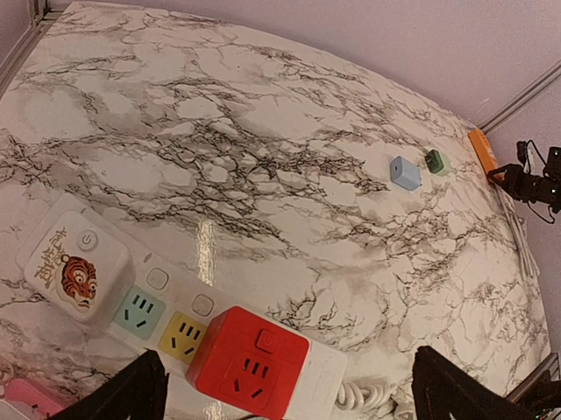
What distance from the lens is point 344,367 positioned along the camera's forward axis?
0.25 m

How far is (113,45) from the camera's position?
0.33 metres

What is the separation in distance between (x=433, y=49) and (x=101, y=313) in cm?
74.5

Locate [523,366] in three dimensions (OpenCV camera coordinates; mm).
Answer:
(492, 312, 422)

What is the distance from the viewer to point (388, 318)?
328 mm

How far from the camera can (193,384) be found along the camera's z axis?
15.1 cm

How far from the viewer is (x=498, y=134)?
0.77 meters

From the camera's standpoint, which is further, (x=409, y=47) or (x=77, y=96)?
(x=409, y=47)

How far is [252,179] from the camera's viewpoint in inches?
12.96

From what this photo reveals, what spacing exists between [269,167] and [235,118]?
0.263 ft

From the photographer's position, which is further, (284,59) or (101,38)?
(284,59)

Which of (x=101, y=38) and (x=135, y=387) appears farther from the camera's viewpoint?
(x=101, y=38)

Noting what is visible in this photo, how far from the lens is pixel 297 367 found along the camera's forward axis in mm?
173

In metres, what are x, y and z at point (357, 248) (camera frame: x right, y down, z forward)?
(0.086, 0.040, 0.352)

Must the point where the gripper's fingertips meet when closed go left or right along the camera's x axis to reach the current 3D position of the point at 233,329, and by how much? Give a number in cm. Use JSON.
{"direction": "left", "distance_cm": 3.3}

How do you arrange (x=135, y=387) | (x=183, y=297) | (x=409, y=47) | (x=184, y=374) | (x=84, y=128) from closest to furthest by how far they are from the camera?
(x=135, y=387) → (x=184, y=374) → (x=183, y=297) → (x=84, y=128) → (x=409, y=47)

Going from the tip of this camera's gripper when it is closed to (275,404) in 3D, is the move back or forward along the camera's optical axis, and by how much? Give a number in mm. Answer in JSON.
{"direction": "forward", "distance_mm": 63}

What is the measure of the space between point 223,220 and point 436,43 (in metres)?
0.61

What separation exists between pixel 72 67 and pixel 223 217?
0.29 meters

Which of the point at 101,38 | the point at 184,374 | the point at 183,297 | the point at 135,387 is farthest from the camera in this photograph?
the point at 101,38

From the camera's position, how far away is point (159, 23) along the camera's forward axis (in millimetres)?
382

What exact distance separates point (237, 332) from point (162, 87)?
1.029 ft

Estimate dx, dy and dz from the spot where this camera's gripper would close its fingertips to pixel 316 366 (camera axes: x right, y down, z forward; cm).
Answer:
(2.5, 7.9, 14.5)

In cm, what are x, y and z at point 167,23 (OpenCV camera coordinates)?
(-19.4, -31.7, 39.0)

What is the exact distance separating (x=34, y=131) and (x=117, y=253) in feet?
0.73

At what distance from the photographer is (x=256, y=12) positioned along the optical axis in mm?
458

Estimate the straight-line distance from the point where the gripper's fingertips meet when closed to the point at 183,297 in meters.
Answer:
0.15
